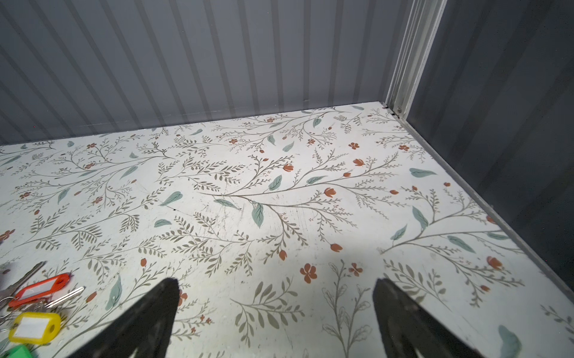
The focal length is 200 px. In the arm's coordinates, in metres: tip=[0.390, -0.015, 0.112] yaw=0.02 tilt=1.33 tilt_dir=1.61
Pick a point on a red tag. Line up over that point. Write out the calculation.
Red tag: at (42, 288)
Where the gripper would land: (283, 345)
Error right in the picture ~ -0.253 m
Error up in the picture ~ 0.051 m
Picture right, in the arm's axes = (cos(yaw), sin(yaw)) = (cos(0.02), sin(0.02)) = (1.000, 0.020)
Picture up, in the arm's axes = (-sin(yaw), cos(yaw)) = (-0.020, 1.000)
Move = error right * picture right + error up * picture up = -0.253 * (1.000, 0.020) + 0.051 * (-0.020, 1.000) = (-0.254, 0.046) m
Goal = tip + move = (0.390, -0.015) + (-0.254, 0.046) = (0.136, 0.031) m
Distance to move = sqrt((-0.254)**2 + 0.046**2) = 0.258 m
Lined up before the move (within 0.02 m)? 0.258 >= 0.02, so no
